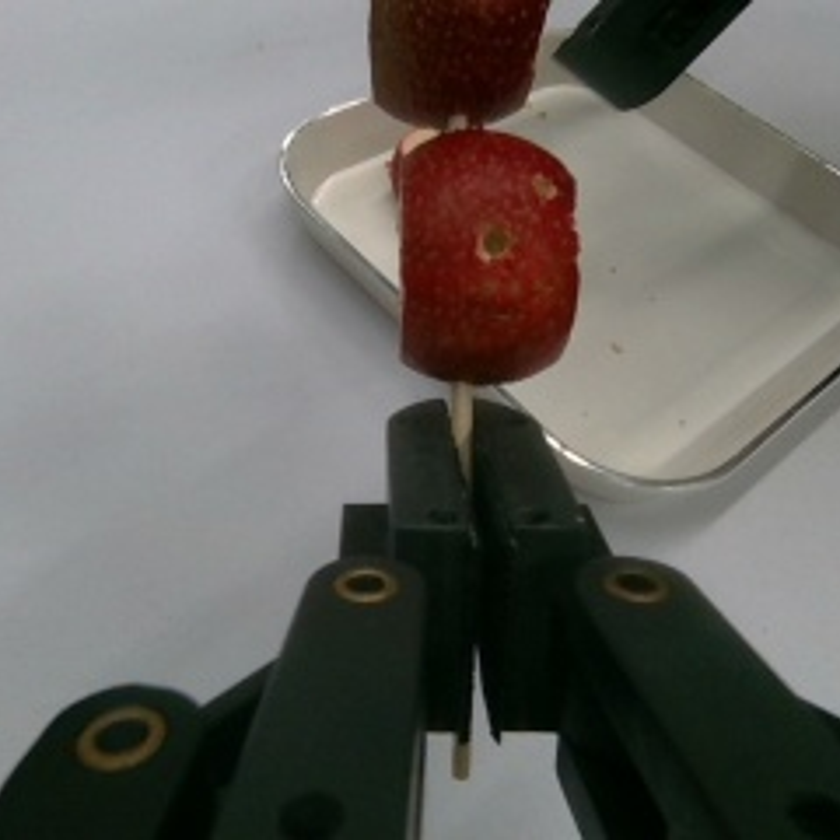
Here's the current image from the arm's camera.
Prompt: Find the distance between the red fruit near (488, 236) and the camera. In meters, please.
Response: 0.084

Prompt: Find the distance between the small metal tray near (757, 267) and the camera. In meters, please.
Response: 0.229

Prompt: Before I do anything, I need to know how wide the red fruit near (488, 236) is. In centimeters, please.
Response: 2.0

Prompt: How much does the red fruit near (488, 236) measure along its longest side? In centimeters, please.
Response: 2.9

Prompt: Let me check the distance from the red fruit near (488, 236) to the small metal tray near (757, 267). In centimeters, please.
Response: 18.0

